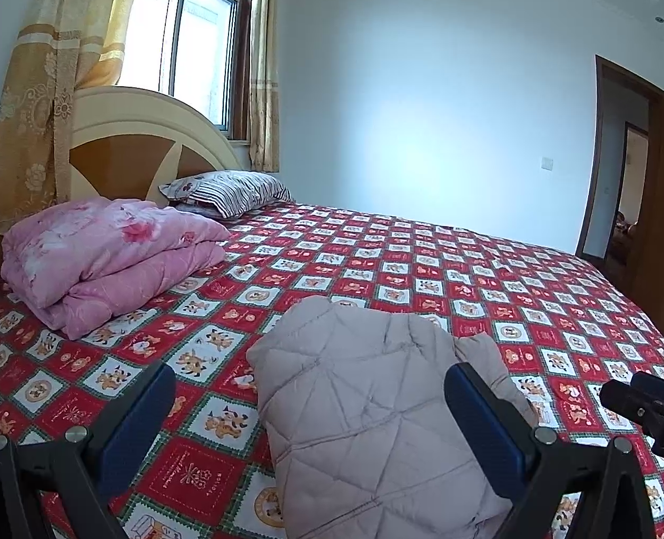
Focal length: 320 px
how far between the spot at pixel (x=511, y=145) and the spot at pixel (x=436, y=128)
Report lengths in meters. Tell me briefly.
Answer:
About 0.58 m.
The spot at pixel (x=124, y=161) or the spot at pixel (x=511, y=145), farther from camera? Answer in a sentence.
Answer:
The spot at pixel (x=511, y=145) is further away.
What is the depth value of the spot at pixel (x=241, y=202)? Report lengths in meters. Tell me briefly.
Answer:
1.26 m from the camera.
